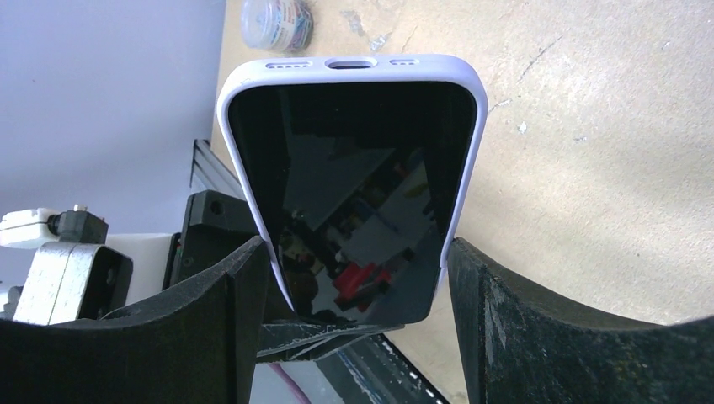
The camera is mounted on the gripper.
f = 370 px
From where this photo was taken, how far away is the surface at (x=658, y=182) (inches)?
7.6
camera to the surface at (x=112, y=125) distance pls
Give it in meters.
0.548
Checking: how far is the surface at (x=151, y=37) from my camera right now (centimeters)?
51.9
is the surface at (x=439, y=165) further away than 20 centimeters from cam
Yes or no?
No
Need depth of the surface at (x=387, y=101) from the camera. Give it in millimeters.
97
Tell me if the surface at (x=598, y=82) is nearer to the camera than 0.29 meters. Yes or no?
Yes
